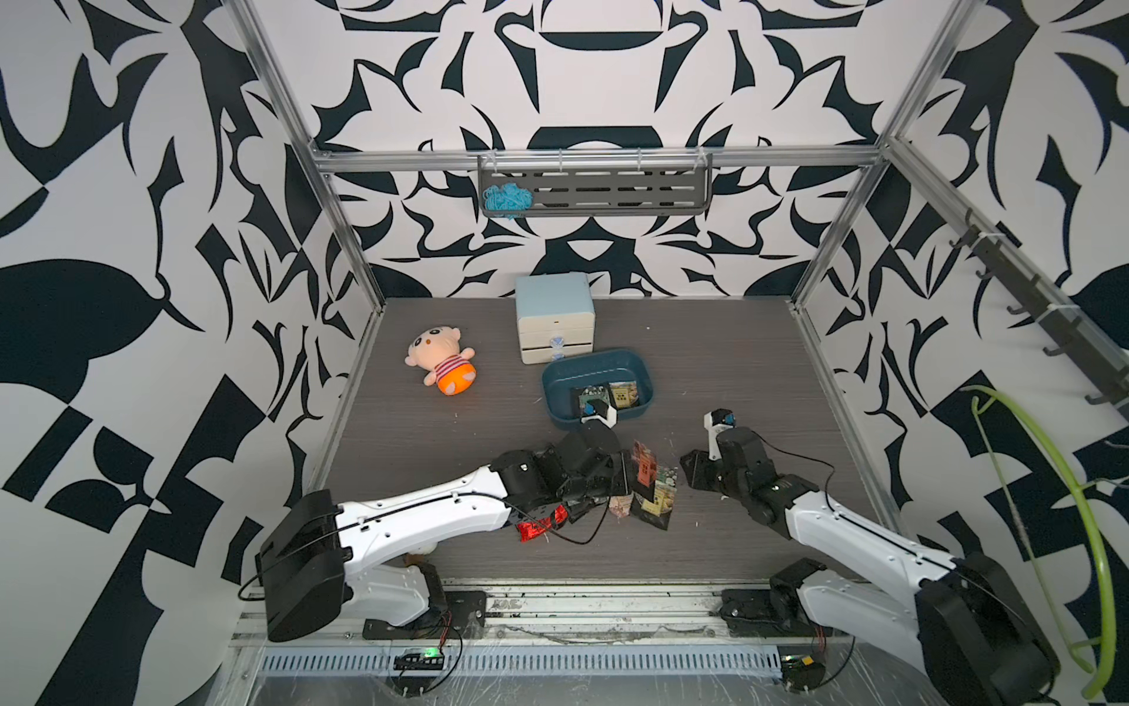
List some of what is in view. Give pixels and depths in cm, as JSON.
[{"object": "white blue drawer cabinet", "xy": [556, 312], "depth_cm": 98.6}, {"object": "blue scrunchie bundle", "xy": [511, 196], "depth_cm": 92.5}, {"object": "white cable duct", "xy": [290, 663], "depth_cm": 71.4}, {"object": "green hose", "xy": [972, 392], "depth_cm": 73.5}, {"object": "black hook rail", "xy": [1005, 263], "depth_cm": 65.2}, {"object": "pink plush doll", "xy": [438, 351], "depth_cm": 102.0}]
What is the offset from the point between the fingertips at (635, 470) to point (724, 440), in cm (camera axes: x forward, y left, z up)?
-5.7, -13.0, 6.4
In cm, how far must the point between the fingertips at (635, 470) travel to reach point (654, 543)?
18.7
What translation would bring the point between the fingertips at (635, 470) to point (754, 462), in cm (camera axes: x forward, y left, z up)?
-7.7, -16.8, 3.5
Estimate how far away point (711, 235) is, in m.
1.117
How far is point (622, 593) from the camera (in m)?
0.787
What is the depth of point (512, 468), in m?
0.552
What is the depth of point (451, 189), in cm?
99.9
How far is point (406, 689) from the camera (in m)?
0.688
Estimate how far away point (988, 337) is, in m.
0.726
